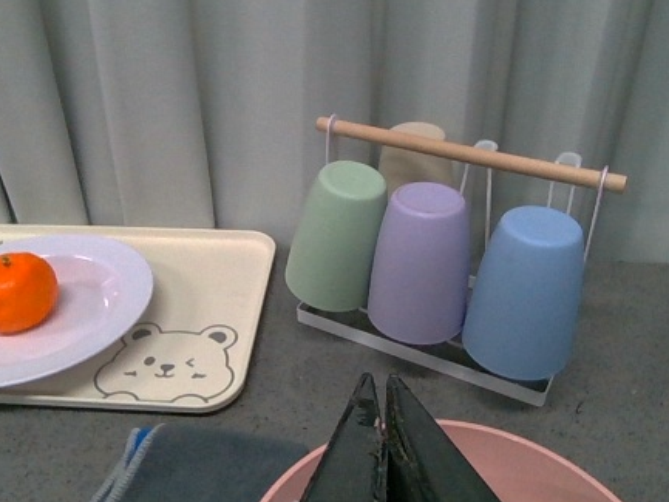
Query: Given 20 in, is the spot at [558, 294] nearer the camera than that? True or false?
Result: True.
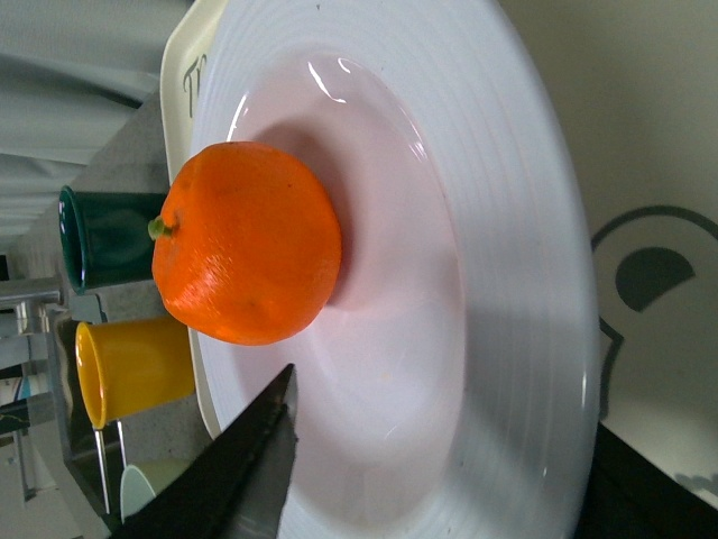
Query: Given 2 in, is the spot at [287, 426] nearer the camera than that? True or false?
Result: False.
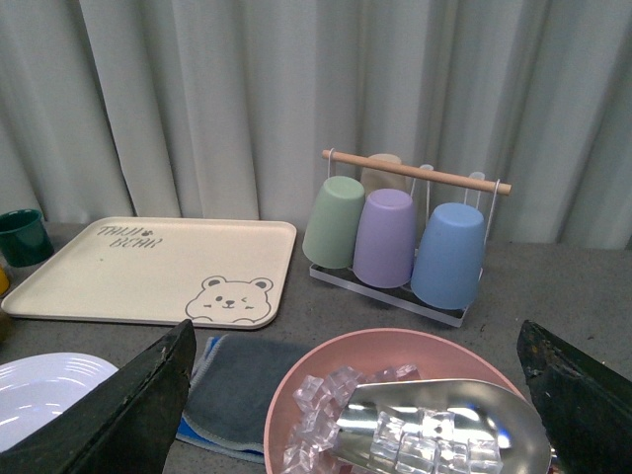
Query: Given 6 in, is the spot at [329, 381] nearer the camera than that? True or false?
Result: False.
